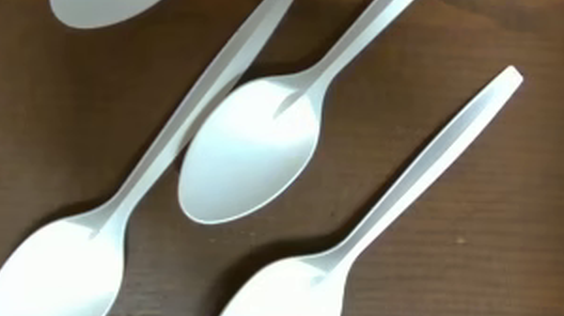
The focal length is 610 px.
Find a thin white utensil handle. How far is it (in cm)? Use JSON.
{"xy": [476, 115], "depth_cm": 23.5}
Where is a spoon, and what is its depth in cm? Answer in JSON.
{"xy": [258, 134], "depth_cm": 21.3}
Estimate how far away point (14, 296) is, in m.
0.200
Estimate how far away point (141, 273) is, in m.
0.217
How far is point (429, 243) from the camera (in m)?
0.232
